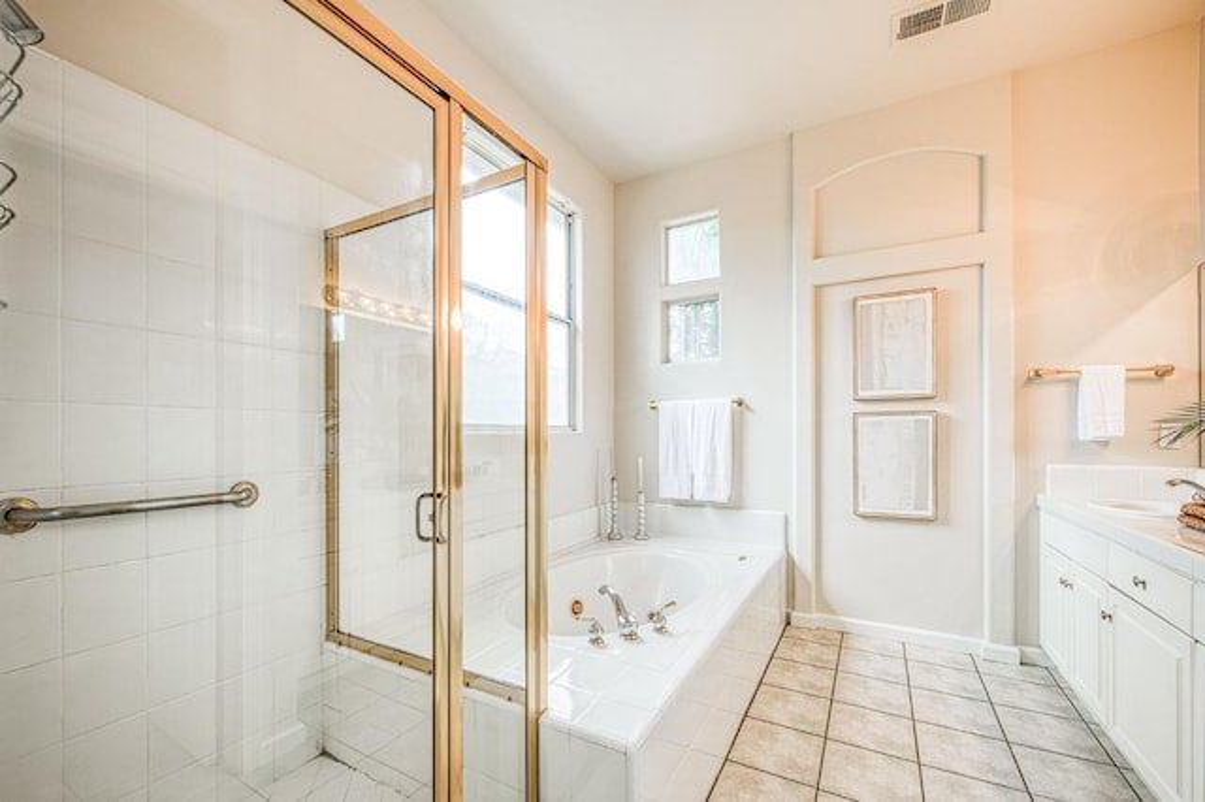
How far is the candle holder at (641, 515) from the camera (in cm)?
316.6
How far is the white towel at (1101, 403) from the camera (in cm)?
216.4
